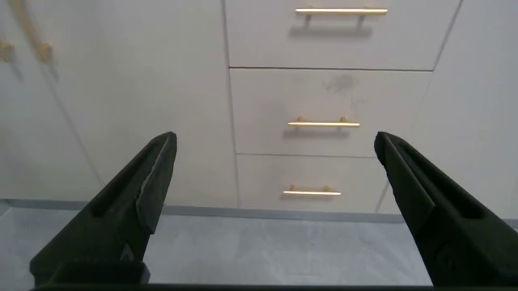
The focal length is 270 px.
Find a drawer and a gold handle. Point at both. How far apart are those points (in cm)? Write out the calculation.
Drawer: at (279, 39), depth ≈ 50.5 cm
Gold handle: at (22, 15), depth ≈ 50.0 cm
Difference in the image plane ≈ 49.2 cm
Depth difference = 50.5 - 50.0 = 0.5 cm
Total distance = √(difference in the image plane² + depth difference²) = √(49.2² + 0.5²) = 49.2 cm
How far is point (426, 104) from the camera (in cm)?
57.7
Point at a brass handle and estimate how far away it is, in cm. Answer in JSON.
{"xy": [301, 124], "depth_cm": 61.0}
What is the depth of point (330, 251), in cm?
77.6
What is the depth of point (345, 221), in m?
0.835
